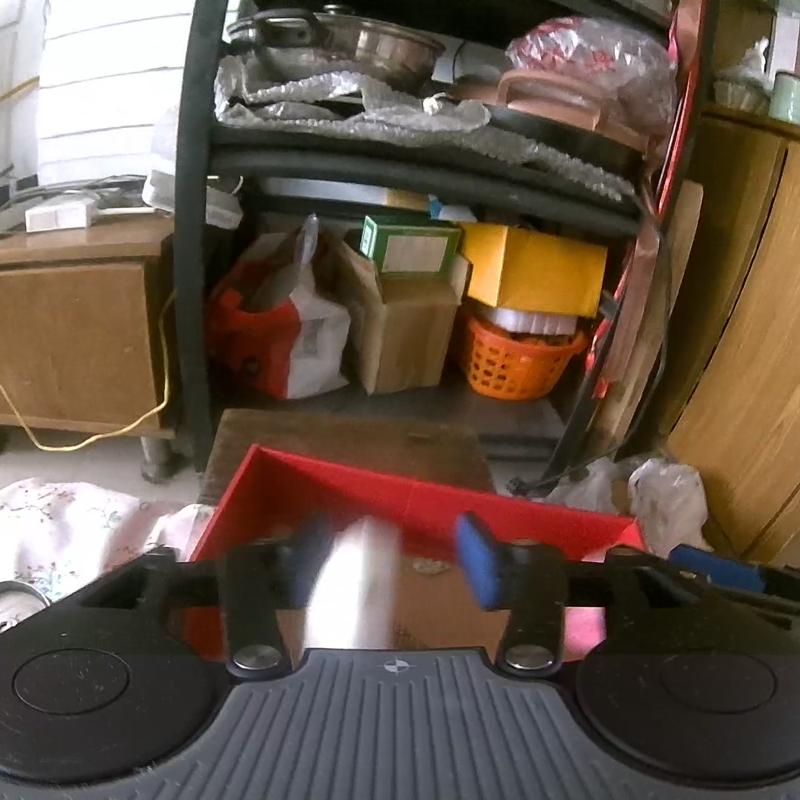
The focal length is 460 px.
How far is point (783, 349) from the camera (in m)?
0.50
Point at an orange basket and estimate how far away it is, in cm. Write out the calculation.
Position in the image: (514, 364)
Endpoints: (462, 353), (567, 366)
Size in the image = √((567 - 462)² + (366 - 353)²) = 106 px
Actual size ≈ 18.0 cm
Distance = focal length · actual size / size in the image = 460 · 18.0 / 106 = 78.1 cm
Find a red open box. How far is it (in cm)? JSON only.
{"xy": [336, 493], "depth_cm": 31.8}
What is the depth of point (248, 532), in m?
0.29
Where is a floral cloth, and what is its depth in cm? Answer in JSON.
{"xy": [47, 530], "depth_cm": 27.2}
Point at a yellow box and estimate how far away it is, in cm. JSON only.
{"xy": [539, 265], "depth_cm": 58.4}
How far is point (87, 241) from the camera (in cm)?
43.8
